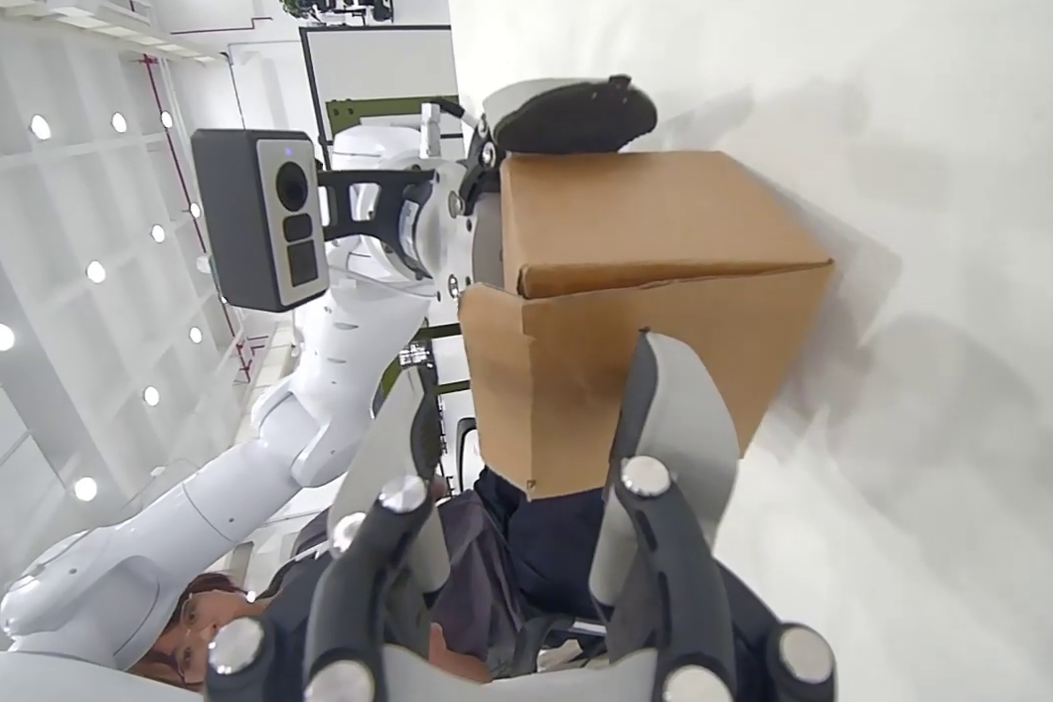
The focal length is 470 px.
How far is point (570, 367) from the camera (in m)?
0.123
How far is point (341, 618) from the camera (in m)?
0.063
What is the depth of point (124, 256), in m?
5.179
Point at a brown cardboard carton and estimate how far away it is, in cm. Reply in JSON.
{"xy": [678, 244], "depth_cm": 12.2}
